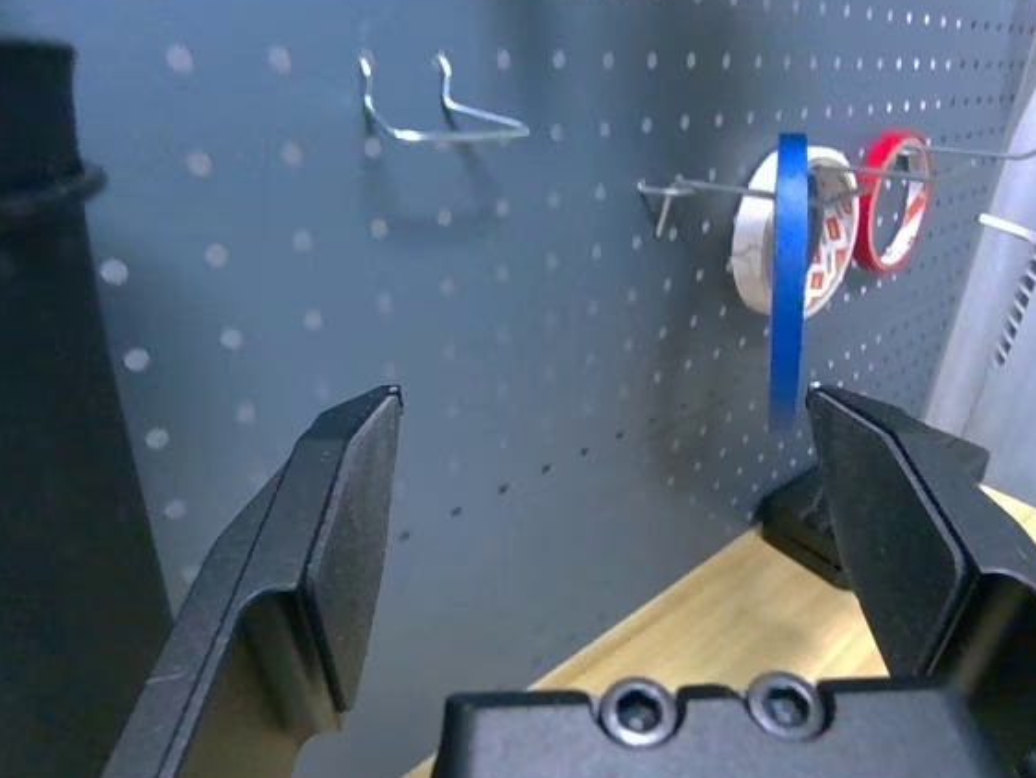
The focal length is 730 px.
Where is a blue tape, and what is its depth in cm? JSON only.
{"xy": [793, 144], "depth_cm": 27.9}
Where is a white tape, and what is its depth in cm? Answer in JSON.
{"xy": [753, 259], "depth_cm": 37.0}
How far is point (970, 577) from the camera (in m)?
0.083
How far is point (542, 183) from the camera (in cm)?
27.2
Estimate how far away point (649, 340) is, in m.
0.353
